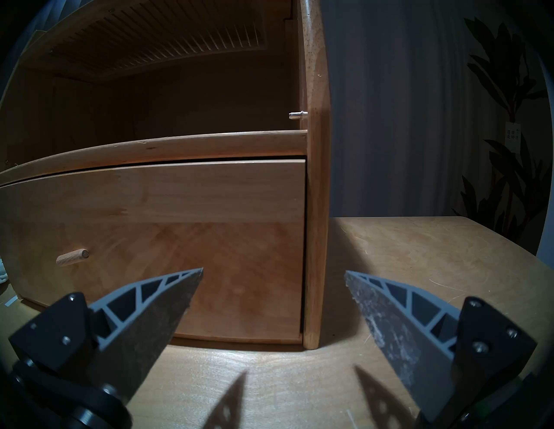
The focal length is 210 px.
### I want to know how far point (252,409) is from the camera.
11.9 centimeters

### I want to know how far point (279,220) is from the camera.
13.1 centimeters

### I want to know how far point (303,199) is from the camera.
12.6 centimeters

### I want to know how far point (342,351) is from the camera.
16.2 centimeters

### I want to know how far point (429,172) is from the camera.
92.4 centimeters

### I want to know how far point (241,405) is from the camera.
12.1 centimeters

